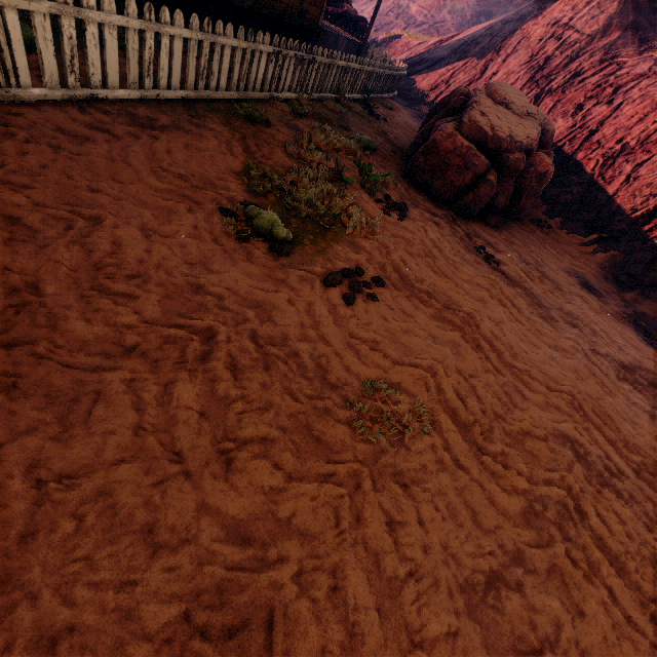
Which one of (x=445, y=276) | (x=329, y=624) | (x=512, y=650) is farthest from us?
(x=445, y=276)

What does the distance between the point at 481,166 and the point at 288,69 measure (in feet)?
14.3

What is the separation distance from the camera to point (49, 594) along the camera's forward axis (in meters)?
1.28

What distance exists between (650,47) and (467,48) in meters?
7.03

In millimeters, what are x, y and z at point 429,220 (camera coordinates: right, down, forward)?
(1770, -1896, 5750)

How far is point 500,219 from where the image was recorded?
687 centimetres

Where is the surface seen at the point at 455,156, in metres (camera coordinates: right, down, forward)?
(2.30, -3.12, 5.96)

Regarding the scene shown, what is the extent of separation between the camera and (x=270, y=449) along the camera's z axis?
199 centimetres

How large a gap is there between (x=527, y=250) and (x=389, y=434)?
611cm

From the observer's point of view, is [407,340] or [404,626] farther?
[407,340]

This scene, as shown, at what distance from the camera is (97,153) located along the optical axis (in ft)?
10.8

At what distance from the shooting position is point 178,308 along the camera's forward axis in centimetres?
242

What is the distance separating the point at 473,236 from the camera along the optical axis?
19.8 feet

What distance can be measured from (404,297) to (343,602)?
9.16 feet

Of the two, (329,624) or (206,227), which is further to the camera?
(206,227)

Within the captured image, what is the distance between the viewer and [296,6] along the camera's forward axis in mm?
9250

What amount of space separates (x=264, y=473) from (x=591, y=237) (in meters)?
10.1

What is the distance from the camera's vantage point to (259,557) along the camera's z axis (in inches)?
63.6

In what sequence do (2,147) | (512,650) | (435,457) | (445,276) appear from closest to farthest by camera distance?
(512,650)
(435,457)
(2,147)
(445,276)

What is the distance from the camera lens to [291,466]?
1.96 metres

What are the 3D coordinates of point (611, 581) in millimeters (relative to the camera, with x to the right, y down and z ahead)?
(1961, 1754, 2277)

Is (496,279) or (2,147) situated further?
(496,279)

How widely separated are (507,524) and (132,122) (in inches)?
220
